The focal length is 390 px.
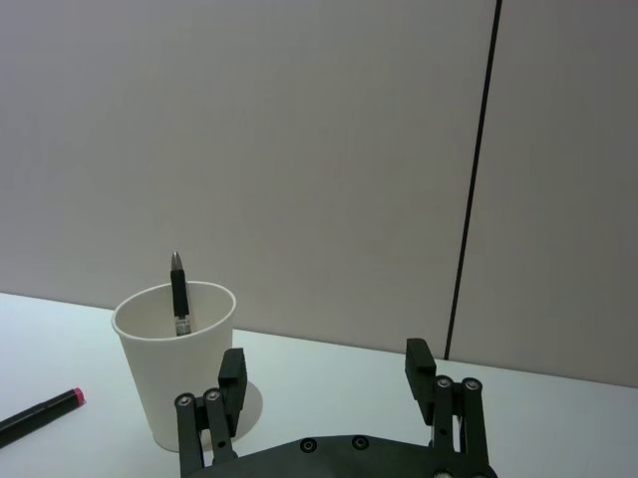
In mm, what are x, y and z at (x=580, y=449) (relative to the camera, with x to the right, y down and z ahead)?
(221, 176, 324)

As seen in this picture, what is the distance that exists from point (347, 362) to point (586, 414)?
22.8 cm

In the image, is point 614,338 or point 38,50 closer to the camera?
point 614,338

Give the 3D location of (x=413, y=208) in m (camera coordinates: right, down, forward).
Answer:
(0.095, -0.030, 0.384)

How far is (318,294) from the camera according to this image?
17.46 inches

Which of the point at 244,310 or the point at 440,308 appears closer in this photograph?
the point at 440,308

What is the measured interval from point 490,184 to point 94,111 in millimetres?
420

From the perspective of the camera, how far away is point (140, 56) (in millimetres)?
395

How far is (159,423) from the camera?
0.297 m

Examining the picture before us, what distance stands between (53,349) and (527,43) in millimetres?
560

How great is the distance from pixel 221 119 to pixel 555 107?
1.002 ft

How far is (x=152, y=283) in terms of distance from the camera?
1.625ft

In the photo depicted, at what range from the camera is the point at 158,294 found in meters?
0.329

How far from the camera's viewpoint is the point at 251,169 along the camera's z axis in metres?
0.411

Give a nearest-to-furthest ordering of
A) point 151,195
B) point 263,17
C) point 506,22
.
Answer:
point 506,22, point 263,17, point 151,195

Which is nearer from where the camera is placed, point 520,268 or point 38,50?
point 520,268

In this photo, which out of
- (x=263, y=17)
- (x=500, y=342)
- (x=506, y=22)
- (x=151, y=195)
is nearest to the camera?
(x=506, y=22)

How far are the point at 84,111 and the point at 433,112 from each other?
0.371 metres

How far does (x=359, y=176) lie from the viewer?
38.6cm

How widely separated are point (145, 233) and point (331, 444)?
427 mm

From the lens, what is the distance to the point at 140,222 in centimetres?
46.8

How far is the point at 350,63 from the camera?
13.86 inches

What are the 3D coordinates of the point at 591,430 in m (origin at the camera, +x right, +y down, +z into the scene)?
(0.242, 0.169, 0.342)
